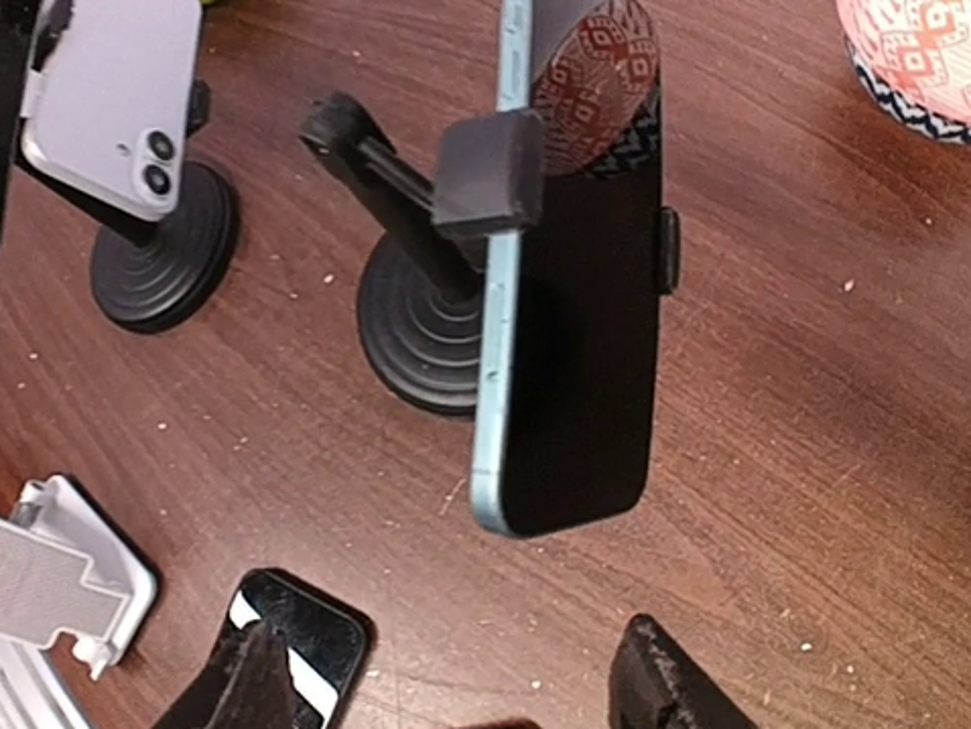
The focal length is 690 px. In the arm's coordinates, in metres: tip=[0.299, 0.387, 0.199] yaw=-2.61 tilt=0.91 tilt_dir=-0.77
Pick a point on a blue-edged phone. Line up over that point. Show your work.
Blue-edged phone: pixel (577, 283)
Where the gripper would land: (604, 609)
Offset right in the picture: about 0.019 m (measured in the arm's xy plane; from this camera angle, the point appears left of the landing spot)
Offset up in the picture: about 0.076 m
Picture right, in the arm's axes = (cos(yaw), sin(yaw)) = (cos(-2.61), sin(-2.61)) = (-0.862, -0.507)
Picture up, in the arm's axes = (-sin(yaw), cos(yaw)) = (0.507, -0.862)
Move = offset right * picture right + offset up * picture up = 0.019 * (-0.862, -0.507) + 0.076 * (0.507, -0.862) = (0.022, -0.075) m
Target = tip + move = (0.299, 0.387) + (0.022, -0.075) = (0.321, 0.312) m
Distance to move = sqrt(0.022^2 + (-0.075)^2) = 0.078 m
Lined up already (within 0.02 m)? 0.078 >= 0.02, so no
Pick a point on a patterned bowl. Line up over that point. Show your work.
Patterned bowl: pixel (957, 39)
Where the gripper would land: (604, 609)
Offset right in the picture: about 0.222 m
Offset up in the picture: about 0.232 m
Picture right, in the arm's axes = (cos(yaw), sin(yaw)) = (cos(-2.61), sin(-2.61)) = (-0.862, -0.507)
Picture up, in the arm's axes = (-sin(yaw), cos(yaw)) = (0.507, -0.862)
Move = offset right * picture right + offset up * picture up = 0.222 * (-0.862, -0.507) + 0.232 * (0.507, -0.862) = (-0.074, -0.313) m
Target = tip + move = (0.299, 0.387) + (-0.074, -0.313) = (0.225, 0.074) m
Distance to move = sqrt((-0.074)^2 + (-0.313)^2) = 0.322 m
Lined up already (within 0.02 m)? 0.322 >= 0.02, so no
